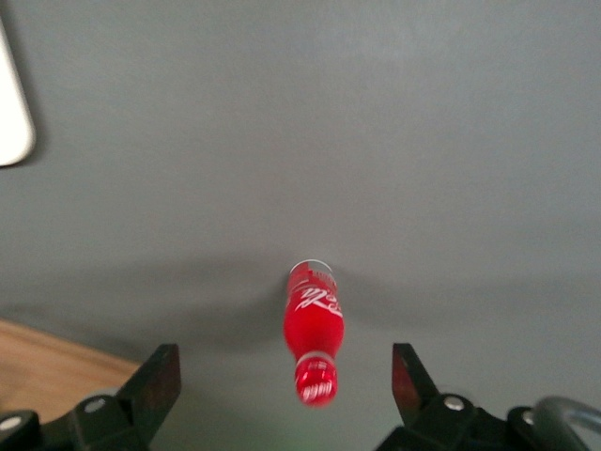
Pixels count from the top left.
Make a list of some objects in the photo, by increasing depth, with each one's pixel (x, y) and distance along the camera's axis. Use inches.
red soda bottle: [314, 320]; 11.0 in
white plastic object: [17, 131]; 14.4 in

